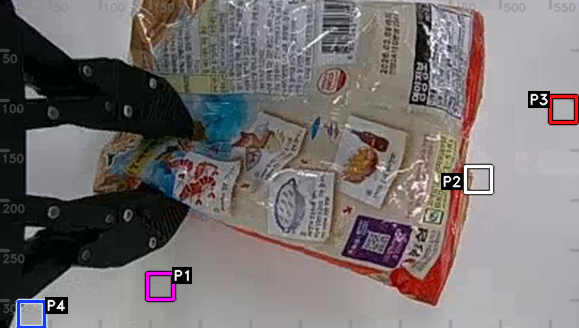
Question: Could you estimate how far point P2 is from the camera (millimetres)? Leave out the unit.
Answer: 263

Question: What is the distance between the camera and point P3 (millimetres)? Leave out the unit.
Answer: 321

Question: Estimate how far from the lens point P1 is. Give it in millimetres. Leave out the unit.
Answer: 179

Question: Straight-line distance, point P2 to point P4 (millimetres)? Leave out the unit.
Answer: 314

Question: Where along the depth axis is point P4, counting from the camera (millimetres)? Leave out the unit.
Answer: 163

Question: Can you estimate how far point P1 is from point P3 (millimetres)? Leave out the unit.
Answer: 402

